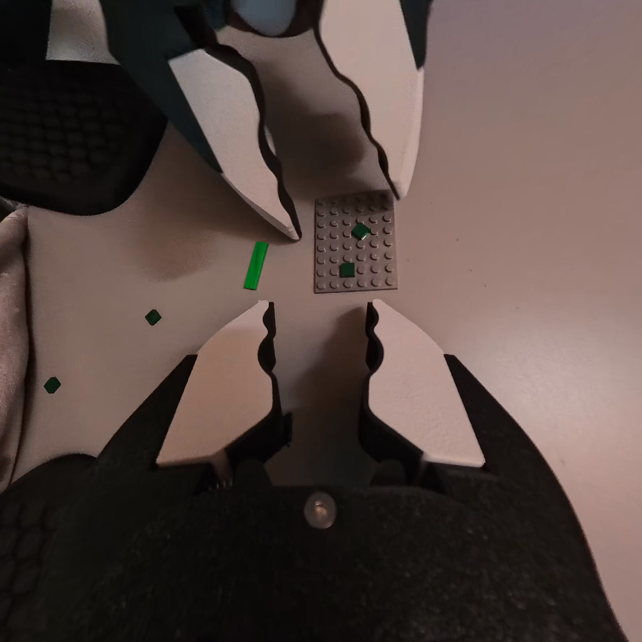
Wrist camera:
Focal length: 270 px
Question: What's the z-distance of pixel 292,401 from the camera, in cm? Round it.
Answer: 15

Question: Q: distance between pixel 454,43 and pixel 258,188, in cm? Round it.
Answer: 18

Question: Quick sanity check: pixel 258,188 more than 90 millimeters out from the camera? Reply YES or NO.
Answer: YES

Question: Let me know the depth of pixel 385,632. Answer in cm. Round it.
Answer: 4

